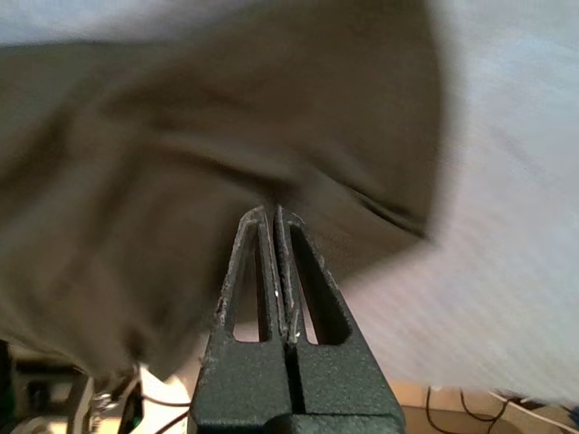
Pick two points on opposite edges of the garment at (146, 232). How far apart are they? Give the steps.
True size ≈ 14.5 cm
Opposite edges: (146, 44), (146, 362)
Apparent size = 362 − 44 = 318 px
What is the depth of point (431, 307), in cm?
19.8
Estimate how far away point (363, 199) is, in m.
0.162
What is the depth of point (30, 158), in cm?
15.8
